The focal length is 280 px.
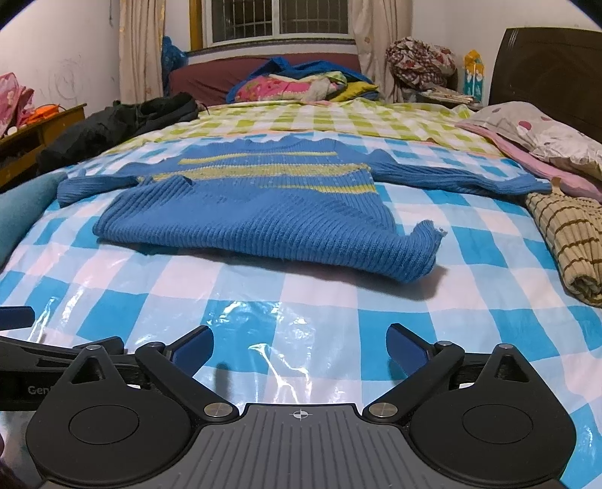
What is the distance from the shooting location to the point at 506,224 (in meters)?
0.291

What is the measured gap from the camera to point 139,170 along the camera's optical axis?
42.3cm

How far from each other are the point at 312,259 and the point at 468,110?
1436 mm

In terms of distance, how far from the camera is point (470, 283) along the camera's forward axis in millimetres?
219

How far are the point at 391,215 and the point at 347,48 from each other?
2.325 metres

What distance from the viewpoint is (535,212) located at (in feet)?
0.981

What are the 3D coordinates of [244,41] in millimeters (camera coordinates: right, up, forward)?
(-509, 1920, 1890)

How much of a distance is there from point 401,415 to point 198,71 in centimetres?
266.1

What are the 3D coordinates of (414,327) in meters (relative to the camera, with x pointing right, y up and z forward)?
(0.081, -0.049, 0.187)

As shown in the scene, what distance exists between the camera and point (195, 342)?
10.9cm

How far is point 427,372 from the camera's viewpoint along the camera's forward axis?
0.231ft

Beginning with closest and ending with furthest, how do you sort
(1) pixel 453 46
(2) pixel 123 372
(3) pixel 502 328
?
(2) pixel 123 372
(3) pixel 502 328
(1) pixel 453 46

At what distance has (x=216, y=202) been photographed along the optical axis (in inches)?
11.75

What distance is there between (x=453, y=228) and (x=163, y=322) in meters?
0.299

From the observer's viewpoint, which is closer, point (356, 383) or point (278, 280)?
point (356, 383)

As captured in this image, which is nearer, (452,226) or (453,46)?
(452,226)

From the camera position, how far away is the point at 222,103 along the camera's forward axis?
199.2cm

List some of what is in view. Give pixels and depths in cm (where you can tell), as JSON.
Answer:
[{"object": "beige striped folded garment", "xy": [572, 241]}, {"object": "small blue knitted sweater", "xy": [263, 211], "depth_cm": 23.7}, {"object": "pillow", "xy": [542, 143]}]
